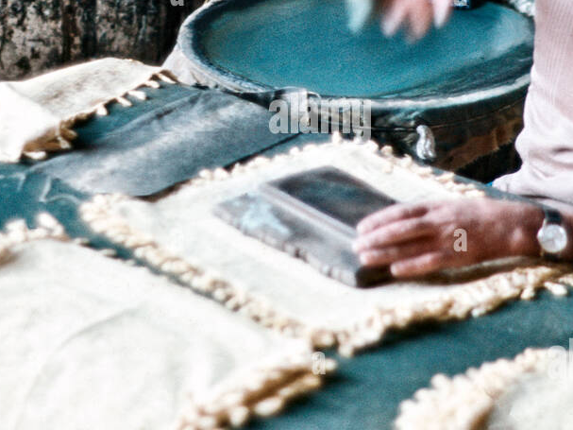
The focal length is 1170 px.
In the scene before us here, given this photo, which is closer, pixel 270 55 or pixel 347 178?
pixel 347 178

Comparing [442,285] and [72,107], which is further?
[72,107]

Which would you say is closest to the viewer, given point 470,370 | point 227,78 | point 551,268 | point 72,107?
point 470,370

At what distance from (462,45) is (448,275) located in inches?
60.6

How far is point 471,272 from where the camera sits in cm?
166

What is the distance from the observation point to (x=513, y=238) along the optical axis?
5.53ft

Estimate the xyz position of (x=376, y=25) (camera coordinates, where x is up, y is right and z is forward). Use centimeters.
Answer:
(50, 24, 311)

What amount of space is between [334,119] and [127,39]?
6.02 ft

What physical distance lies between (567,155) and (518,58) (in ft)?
2.78

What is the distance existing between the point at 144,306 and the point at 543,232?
596mm

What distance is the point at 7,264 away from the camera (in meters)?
1.63

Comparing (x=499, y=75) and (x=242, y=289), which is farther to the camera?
(x=499, y=75)

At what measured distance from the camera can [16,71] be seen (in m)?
4.12

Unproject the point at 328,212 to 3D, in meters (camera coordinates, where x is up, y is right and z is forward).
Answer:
(0.00, 0.06, 1.69)

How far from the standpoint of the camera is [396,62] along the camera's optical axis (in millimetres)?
2950

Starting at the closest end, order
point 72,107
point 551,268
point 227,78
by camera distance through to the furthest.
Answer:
point 551,268 → point 72,107 → point 227,78

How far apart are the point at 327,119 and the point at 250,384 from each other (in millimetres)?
1317

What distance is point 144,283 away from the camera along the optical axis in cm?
155

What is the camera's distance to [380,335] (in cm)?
148

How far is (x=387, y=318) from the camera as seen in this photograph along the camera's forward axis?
1.51 meters

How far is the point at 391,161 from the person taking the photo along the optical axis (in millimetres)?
1981

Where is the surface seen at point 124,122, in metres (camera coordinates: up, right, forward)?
(0.16, -0.29, 2.07)

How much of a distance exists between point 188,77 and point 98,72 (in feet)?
2.24
